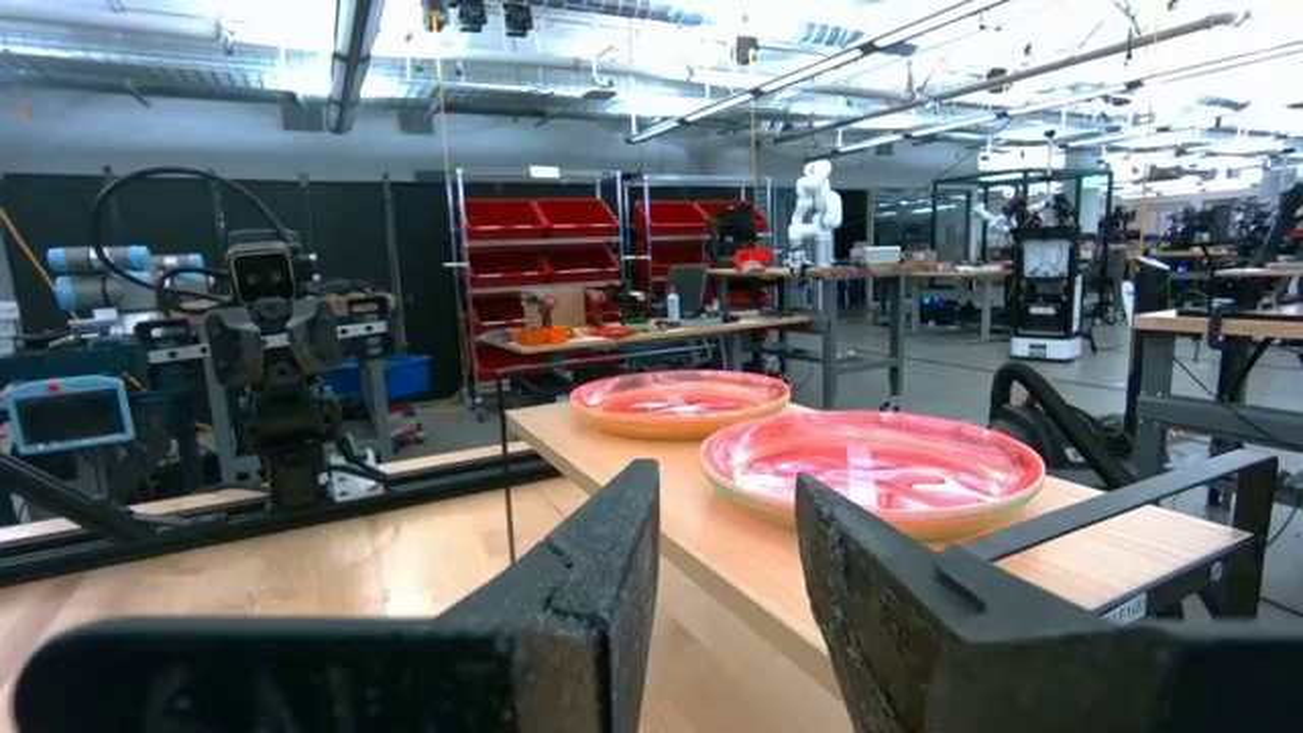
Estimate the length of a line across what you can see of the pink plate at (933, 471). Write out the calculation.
Physical span ~ 14.4 cm
Edge pixels: (701, 450), (1036, 490)
Apparent span = sqrt((1036 - 701)**2 + (490 - 450)**2) = 337 px
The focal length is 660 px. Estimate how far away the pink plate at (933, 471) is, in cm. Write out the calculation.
Depth = focal length * physical span / apparent span = 660 * 14.4 / 337 = 28.2 cm
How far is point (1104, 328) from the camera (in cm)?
542.6
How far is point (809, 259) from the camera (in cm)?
354.5
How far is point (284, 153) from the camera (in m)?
4.514
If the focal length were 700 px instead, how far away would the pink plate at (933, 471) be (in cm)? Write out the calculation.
Depth = focal length * physical span / apparent span = 700 * 14.4 / 337 = 29.9 cm
